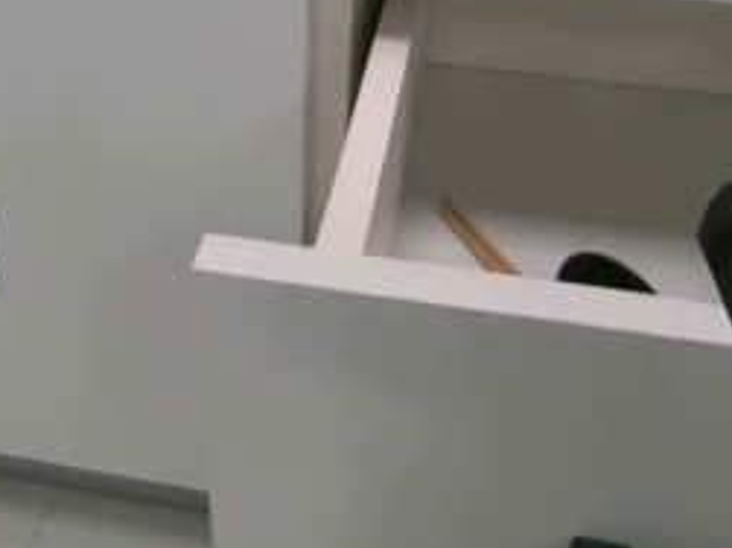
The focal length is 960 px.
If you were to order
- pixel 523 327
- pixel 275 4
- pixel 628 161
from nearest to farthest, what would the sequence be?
1. pixel 523 327
2. pixel 275 4
3. pixel 628 161

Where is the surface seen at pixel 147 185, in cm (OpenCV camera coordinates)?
(-12.2, -5.0, 52.4)

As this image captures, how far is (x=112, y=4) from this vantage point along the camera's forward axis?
0.46m

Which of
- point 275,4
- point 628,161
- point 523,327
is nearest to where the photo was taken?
point 523,327

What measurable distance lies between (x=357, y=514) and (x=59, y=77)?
0.28 meters

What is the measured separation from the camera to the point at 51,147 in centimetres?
51.4

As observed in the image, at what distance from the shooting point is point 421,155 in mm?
608

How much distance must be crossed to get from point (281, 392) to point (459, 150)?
34.9cm

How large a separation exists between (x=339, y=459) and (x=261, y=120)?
225mm

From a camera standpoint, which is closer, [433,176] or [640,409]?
[640,409]

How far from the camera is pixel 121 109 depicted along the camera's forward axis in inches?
19.48

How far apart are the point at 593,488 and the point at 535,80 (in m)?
0.42

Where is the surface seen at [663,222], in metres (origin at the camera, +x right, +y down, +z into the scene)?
(0.176, -0.031, 0.588)

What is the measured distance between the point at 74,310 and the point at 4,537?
27.6cm

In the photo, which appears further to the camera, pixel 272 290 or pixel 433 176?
pixel 433 176

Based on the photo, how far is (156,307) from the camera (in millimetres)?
580

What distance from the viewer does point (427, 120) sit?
0.64 metres

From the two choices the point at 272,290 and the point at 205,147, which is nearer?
the point at 272,290

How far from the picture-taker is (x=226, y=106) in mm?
487

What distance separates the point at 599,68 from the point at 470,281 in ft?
1.49

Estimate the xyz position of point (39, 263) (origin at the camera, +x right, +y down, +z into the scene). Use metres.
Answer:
(-0.199, -0.006, 0.569)

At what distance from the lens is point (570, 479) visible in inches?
12.33

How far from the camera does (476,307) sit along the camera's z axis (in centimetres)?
26.3
